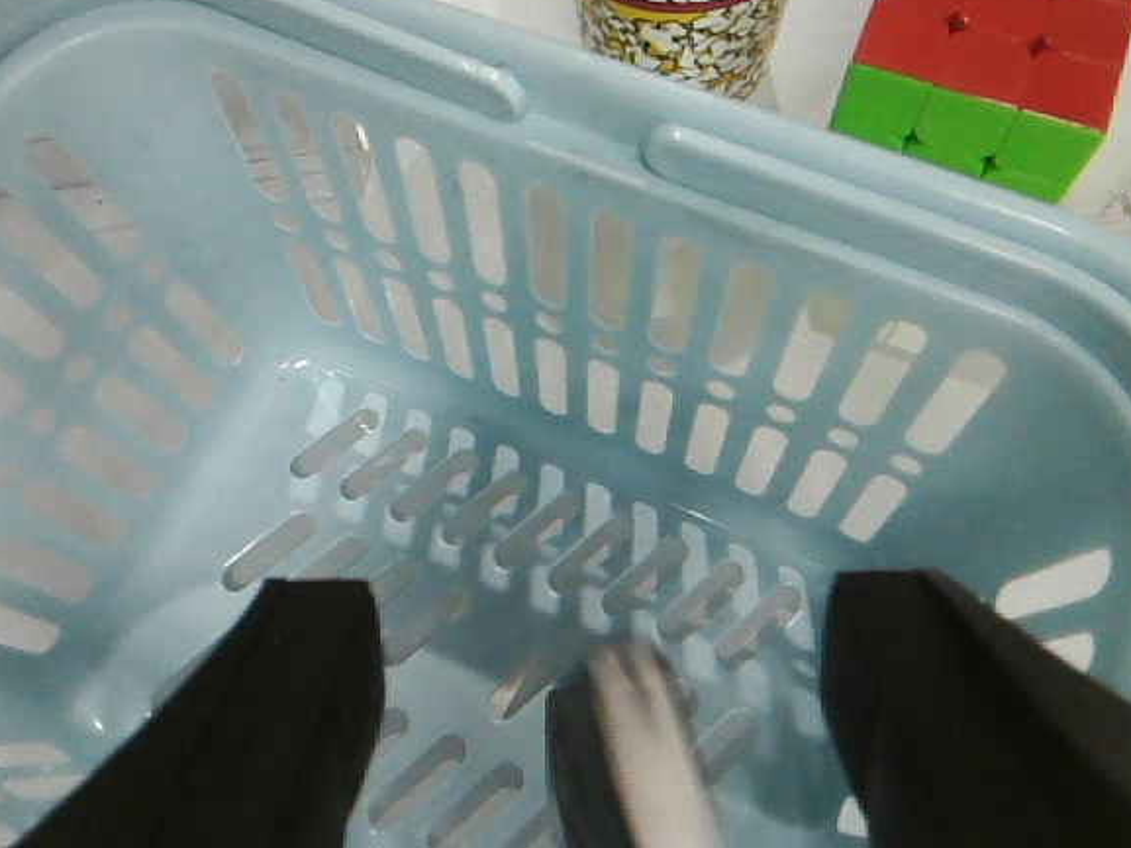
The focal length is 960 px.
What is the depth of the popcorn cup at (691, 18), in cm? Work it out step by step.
Real size ~ 8.0 cm
Edge pixels: (581, 18), (779, 18)
Size in pixels = 779 - 581 = 198 px
Distance from the camera = focal length * real size / size in pixels = 960 * 8.0 / 198 = 38.8 cm
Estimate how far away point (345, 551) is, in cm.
36.2
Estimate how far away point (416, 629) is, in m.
0.349
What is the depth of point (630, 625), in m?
0.350
